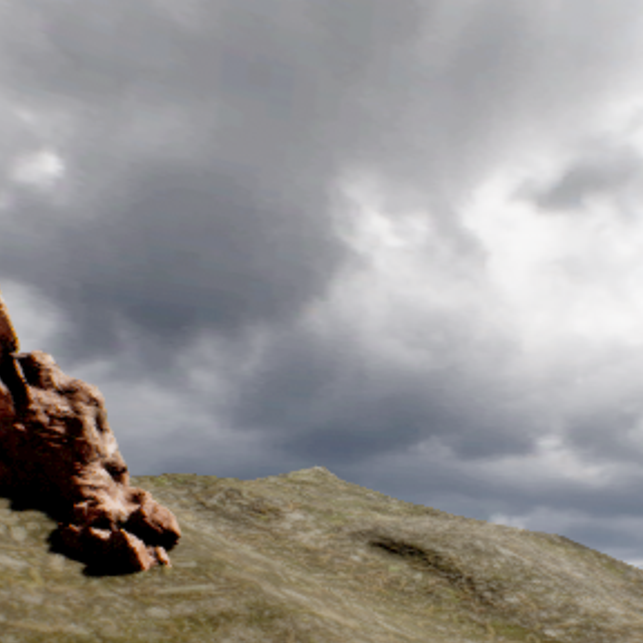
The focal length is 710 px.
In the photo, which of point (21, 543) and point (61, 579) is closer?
point (61, 579)

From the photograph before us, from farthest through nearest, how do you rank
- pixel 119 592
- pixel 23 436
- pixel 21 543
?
pixel 23 436 > pixel 21 543 > pixel 119 592

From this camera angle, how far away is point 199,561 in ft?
70.2

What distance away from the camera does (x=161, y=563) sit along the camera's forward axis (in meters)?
20.6

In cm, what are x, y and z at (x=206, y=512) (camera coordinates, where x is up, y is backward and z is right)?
(-1233, -4424, -695)

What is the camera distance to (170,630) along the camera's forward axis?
16923mm

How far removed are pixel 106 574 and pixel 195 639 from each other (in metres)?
3.76

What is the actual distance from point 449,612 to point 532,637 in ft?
14.1

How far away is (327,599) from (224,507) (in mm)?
24883

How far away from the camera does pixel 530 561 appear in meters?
42.0

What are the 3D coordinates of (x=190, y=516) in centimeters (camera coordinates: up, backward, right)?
(-1202, -4220, -754)

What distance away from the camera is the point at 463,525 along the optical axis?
48078 millimetres

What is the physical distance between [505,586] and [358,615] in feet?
57.7

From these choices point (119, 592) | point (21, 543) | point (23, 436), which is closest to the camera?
point (119, 592)

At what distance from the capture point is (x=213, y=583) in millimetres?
19968

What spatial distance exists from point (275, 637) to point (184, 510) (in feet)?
90.0

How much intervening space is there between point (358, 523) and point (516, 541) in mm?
12542

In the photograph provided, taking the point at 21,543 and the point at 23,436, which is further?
the point at 23,436

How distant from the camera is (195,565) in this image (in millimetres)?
21004

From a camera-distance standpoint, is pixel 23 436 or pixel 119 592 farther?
pixel 23 436

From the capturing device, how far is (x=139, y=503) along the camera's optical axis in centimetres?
2367

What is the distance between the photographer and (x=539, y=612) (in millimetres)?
32813

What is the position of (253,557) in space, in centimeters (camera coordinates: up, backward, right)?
(-862, -2486, -235)
